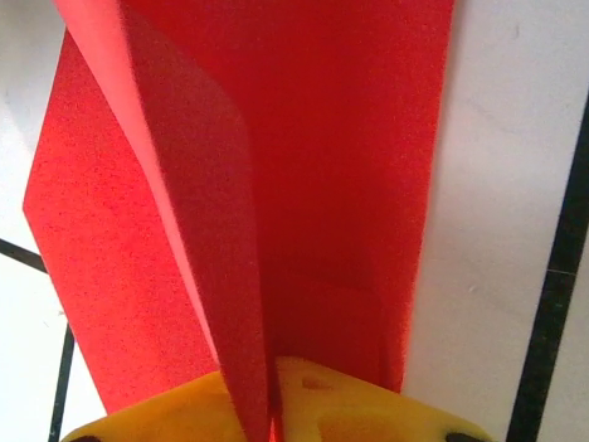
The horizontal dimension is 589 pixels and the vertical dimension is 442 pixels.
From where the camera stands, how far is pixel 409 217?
84 mm

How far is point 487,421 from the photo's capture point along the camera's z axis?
81mm

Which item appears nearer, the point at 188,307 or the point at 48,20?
the point at 188,307

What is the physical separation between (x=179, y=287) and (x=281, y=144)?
3.8 centimetres

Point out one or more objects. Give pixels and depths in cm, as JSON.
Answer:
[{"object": "paper", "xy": [336, 83], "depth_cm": 8.8}]

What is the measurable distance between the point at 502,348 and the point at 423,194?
27mm

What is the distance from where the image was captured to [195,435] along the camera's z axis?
70mm

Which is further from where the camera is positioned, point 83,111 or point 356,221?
point 83,111

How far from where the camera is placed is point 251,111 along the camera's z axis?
95mm

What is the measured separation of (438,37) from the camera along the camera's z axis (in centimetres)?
8.2

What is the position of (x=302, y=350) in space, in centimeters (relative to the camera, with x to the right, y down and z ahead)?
(0.1, 2.3, 8.9)

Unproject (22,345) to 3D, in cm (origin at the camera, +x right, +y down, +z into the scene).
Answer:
(-7.5, 3.4, 13.2)

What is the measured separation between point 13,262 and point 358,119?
4.17 inches

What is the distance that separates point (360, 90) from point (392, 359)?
4.6 cm

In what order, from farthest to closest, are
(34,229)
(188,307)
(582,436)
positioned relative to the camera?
(34,229), (188,307), (582,436)

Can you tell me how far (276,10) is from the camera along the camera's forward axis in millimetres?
93

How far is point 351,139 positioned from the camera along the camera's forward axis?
0.09 metres

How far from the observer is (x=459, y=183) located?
3.25 inches
